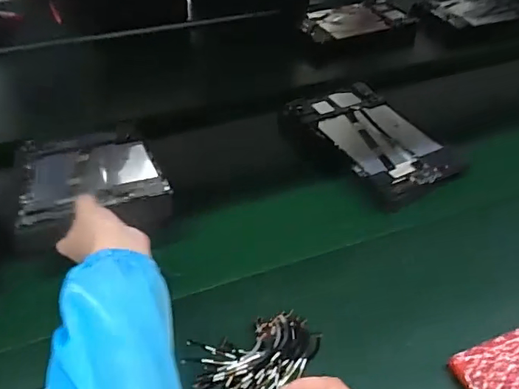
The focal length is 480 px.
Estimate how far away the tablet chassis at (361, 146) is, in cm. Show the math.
Opposite edges: (302, 98), (426, 192)
Actual span ≈ 22.5 cm
Span in pixels = √((426 - 302)² + (192 - 98)²) = 156 px
Distance from the camera = focal length × actual span / span in pixels = 480 × 22.5 / 156 = 69.2 cm
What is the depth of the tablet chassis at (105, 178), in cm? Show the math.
Opposite edges: (15, 224), (171, 188)
Actual span ≈ 19.1 cm
Span in pixels = √((171 - 15)² + (224 - 188)²) = 160 px
Distance from the camera = focal length × actual span / span in pixels = 480 × 19.1 / 160 = 57.3 cm
